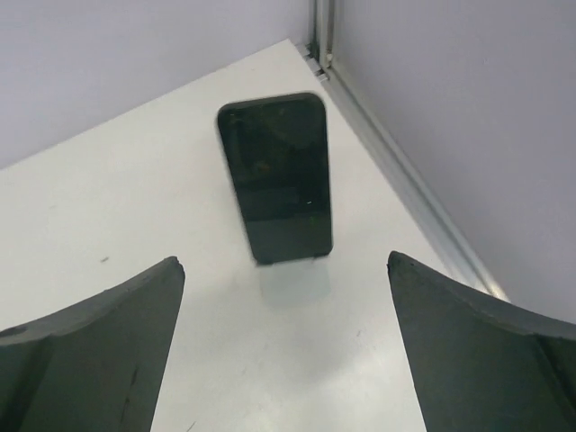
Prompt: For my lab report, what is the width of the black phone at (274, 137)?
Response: 2.8 inches

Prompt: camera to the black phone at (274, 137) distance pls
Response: 9.1 inches

